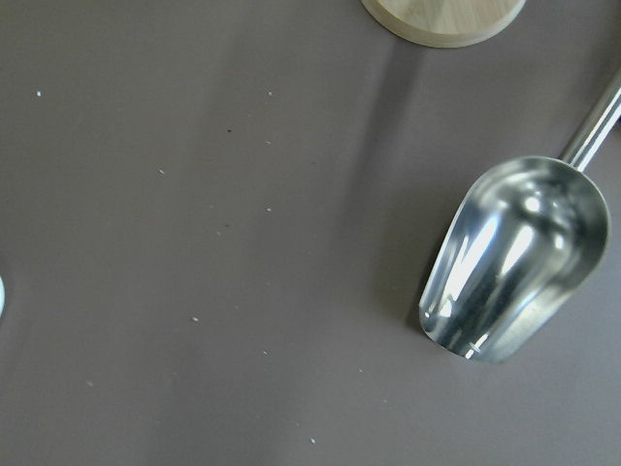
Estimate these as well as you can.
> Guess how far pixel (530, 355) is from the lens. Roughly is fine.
Approx. 33 cm
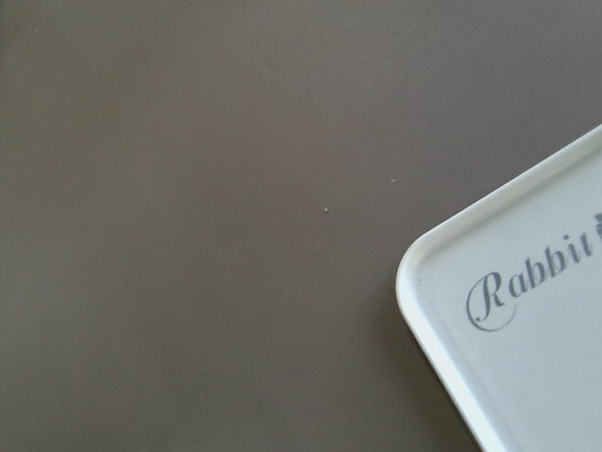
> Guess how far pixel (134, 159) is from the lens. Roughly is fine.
Approx. 35 cm
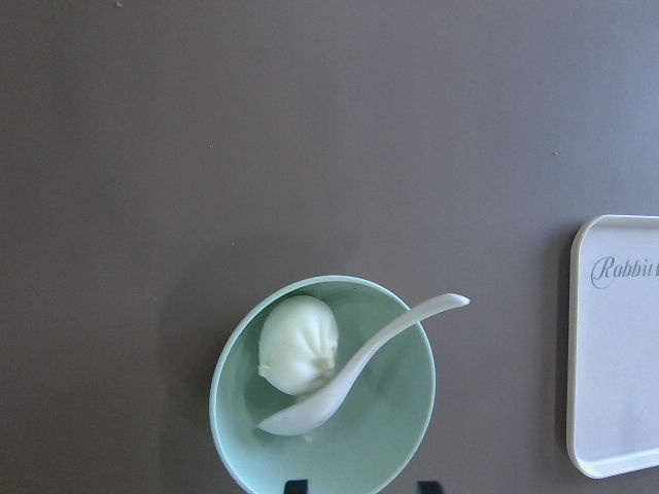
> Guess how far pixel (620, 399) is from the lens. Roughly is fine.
Approx. 42 cm
